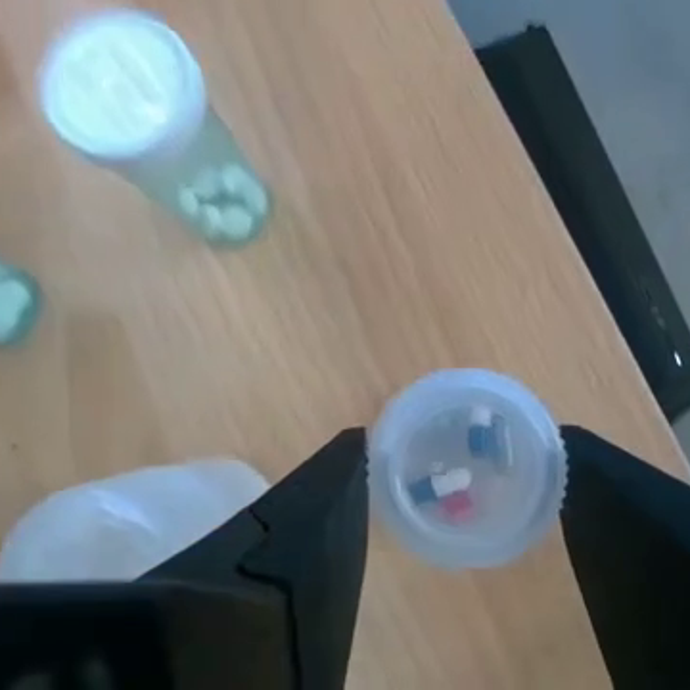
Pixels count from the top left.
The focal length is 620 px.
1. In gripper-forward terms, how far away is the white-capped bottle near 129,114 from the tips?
About 14 millimetres, forward only.
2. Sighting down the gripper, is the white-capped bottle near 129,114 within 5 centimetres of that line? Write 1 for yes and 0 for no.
0
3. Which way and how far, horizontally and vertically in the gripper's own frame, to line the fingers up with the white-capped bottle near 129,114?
The gripper should go 58 millimetres to the left and 56 millimetres up.
